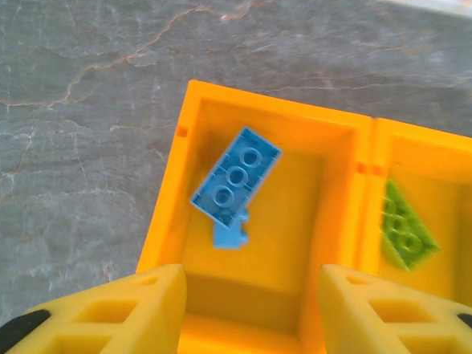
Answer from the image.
Expressed in the hand's own frame, the displacement to the orange bin located at <252, 295> is 0.0 inches right, 5.0 inches down and 4.2 inches forward.
From the hand's current position, the small blue brick located at <223, 197> is to the left.
